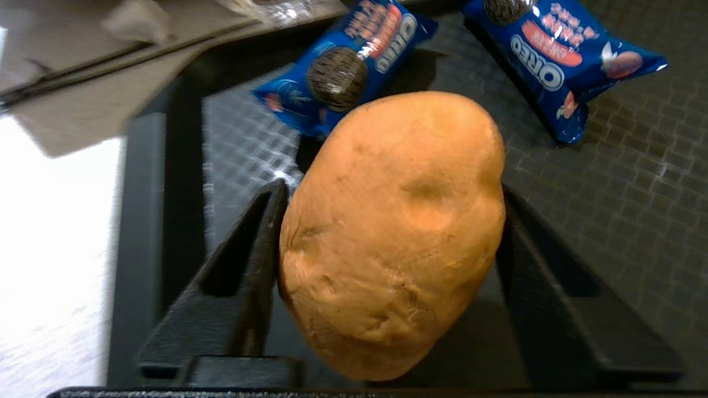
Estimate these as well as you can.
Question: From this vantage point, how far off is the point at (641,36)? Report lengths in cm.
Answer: 27.1

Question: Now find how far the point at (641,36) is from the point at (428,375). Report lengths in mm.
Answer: 291

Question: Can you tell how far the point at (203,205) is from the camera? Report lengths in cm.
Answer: 23.1

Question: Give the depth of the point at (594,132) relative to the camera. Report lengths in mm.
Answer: 241

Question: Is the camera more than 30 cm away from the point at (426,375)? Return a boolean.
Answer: false

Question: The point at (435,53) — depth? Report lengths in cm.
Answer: 27.2

